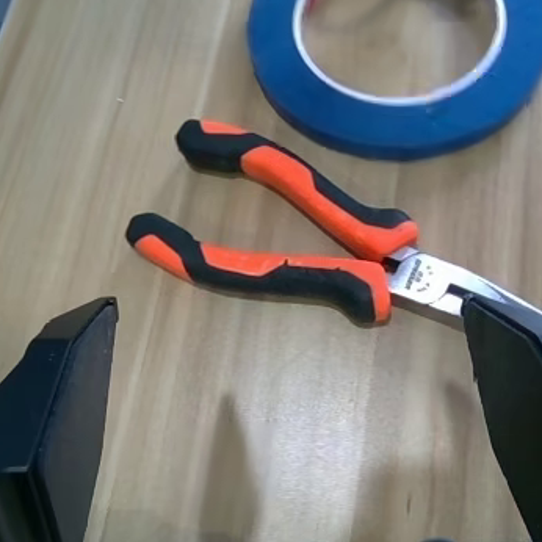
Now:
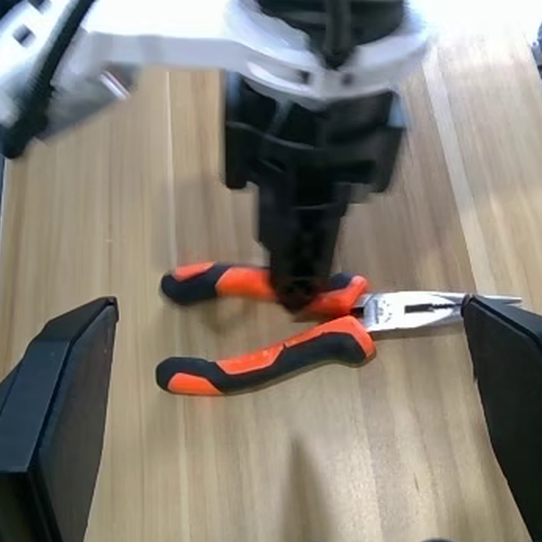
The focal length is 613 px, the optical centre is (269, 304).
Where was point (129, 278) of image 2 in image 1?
[131, 150]
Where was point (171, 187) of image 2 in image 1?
[213, 54]
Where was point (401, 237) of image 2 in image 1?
[480, 194]
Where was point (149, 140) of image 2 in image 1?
out of view
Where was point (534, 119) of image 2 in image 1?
out of view
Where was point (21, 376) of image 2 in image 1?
on the gripper
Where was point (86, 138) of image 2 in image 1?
out of view
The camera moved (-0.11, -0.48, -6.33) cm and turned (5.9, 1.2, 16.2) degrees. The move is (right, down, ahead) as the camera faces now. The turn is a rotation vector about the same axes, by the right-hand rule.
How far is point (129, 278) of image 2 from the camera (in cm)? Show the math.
In image 1: (131, 150)
Lens distortion: small
Without the rotation = (131, 150) rotated by (-5.9, -1.2, -16.2) degrees = (92, 260)
Parallax in x = 92 − 129 = -37 px
Pixels from centre = 92 − 269 = -177 px
Depth = (focal length × move right − pixels from centre × move ahead) ÷ parallax = (613 × (-0.11) − (-177) × (-6.33)) ÷ (-37) = (-67.43 − 1120.41) ÷ (-37) = -1187.84 ÷ (-37) = 32.1 cm
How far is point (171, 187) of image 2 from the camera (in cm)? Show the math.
In image 1: (213, 54)
Lens distortion: small
Without the rotation = (213, 54) rotated by (-5.9, -1.2, -16.2) degrees = (145, 150)
Parallax in y = 150 − 187 = -37 px
Pixels from centre = 150 − 304 = -154 px
Depth = (focal length × move down − pixels from centre × move ahead) ÷ parallax = (613 × (-0.48) − (-154) × (-6.33)) ÷ (-37) = (-294.24 − 974.82) ÷ (-37) = -1269.06 ÷ (-37) = 34.3 cm
